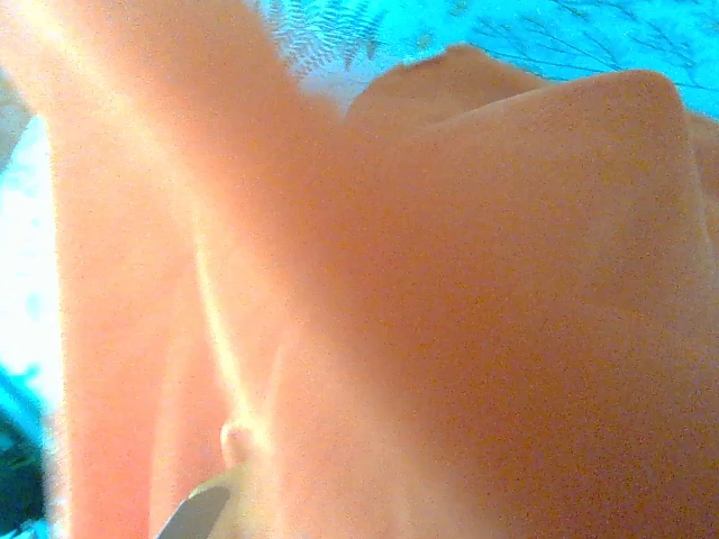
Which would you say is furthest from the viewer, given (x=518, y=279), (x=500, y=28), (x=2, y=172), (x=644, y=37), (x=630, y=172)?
(x=2, y=172)

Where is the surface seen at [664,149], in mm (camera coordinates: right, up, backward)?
(169, 67, -242)

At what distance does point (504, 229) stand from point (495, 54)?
0.474 feet

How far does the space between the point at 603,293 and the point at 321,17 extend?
0.990 feet

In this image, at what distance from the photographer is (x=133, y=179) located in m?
0.293

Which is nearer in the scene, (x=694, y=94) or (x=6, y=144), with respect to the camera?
(x=694, y=94)

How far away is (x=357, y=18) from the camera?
0.343m

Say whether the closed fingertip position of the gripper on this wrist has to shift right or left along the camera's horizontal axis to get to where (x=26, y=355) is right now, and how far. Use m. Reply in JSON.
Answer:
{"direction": "left", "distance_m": 0.322}

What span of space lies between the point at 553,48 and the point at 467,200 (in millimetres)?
134

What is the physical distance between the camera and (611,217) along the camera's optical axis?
230mm

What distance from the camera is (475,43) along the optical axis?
0.998 feet

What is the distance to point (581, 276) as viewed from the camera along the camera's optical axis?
21.6cm

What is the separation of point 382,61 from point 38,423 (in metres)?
0.430

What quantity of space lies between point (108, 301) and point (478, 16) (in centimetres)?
31.1

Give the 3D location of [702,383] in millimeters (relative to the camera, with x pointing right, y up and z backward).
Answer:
(147, -49, -187)

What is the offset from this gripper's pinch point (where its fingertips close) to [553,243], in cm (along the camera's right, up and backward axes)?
(9.7, 4.9, -13.1)

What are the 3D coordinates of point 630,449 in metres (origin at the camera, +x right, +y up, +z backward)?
(0.108, -0.073, -0.175)

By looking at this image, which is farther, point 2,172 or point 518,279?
point 2,172

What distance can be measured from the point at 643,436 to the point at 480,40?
0.262m

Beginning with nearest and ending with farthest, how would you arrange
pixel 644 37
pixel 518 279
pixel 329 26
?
1. pixel 518 279
2. pixel 644 37
3. pixel 329 26

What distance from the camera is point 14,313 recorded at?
1.412 feet

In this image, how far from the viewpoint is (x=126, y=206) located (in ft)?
0.946

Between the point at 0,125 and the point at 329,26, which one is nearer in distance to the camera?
the point at 329,26

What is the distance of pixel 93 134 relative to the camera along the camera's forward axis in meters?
0.310

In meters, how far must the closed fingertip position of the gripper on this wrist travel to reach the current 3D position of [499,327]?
0.122

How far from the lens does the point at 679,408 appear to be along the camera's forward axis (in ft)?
0.597

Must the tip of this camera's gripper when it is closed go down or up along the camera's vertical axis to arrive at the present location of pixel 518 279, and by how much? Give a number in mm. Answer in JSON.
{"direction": "up", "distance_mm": 31}
